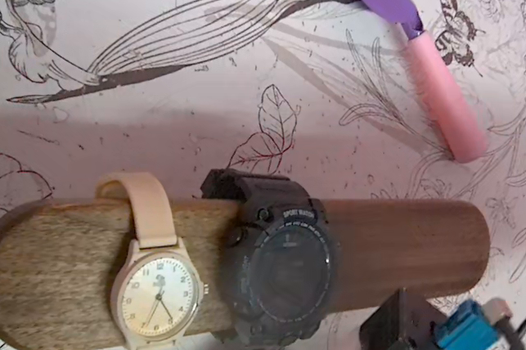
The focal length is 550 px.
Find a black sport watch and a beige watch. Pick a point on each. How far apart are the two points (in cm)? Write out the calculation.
Black sport watch: at (282, 252), depth ≈ 21.4 cm
Beige watch: at (157, 289), depth ≈ 19.4 cm
Difference across the image ≈ 4.4 cm
Depth difference = 21.4 − 19.4 = 2.0 cm
Distance = √(difference across the image² + depth difference²) = √(4.4² + 2.0²) = 4.8 cm
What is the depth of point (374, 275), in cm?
26.5
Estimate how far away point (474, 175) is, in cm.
45.7
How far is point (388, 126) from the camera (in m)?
0.412
